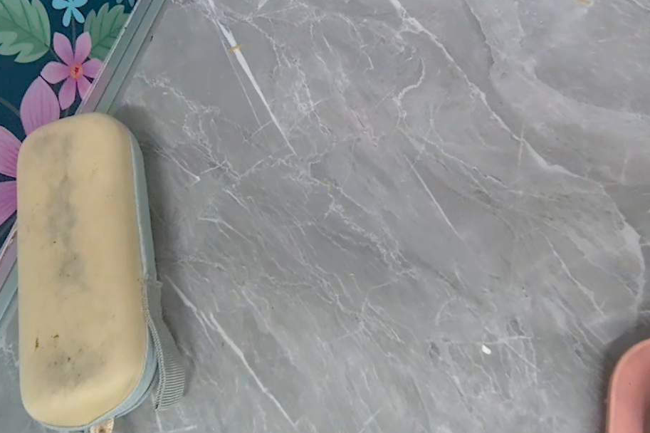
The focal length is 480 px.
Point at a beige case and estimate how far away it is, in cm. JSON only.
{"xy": [80, 265], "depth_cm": 27.0}
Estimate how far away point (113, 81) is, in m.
0.39
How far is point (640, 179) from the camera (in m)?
0.32
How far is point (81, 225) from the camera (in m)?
0.28
